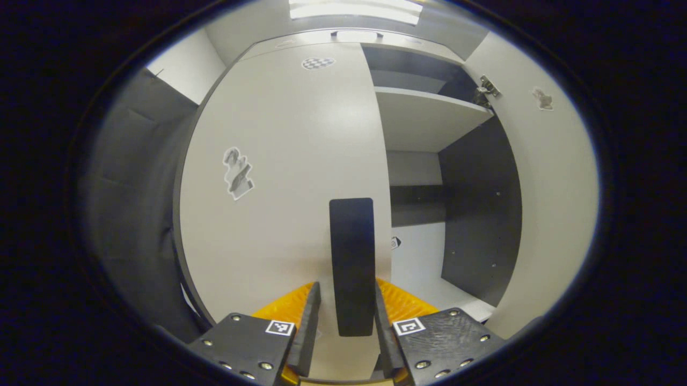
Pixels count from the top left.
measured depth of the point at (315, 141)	15.7cm.
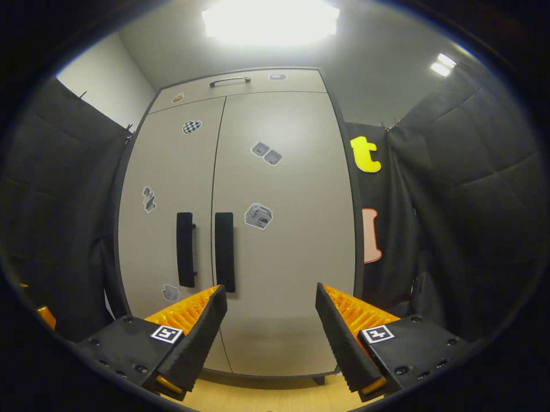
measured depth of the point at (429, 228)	65.8cm.
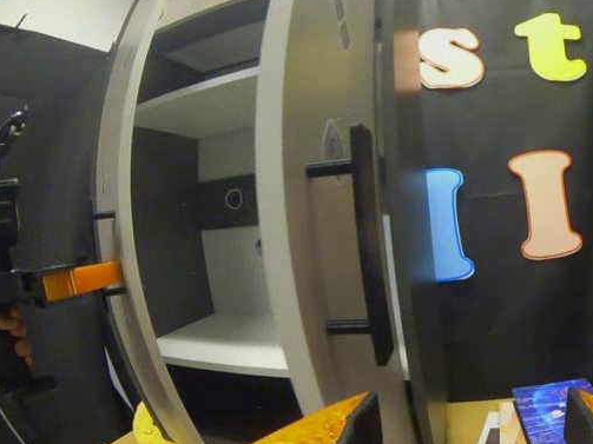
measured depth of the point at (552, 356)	38.6cm.
